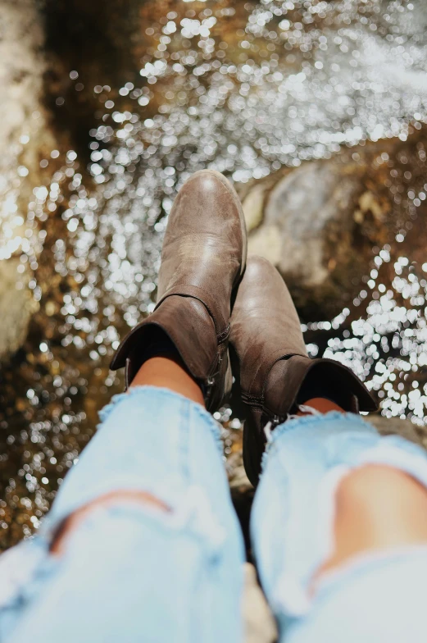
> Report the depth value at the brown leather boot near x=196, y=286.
About 53.1 cm.
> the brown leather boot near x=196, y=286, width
About 8.1 cm, judging by the image.
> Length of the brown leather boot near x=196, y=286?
It comes to about 25.0 cm.
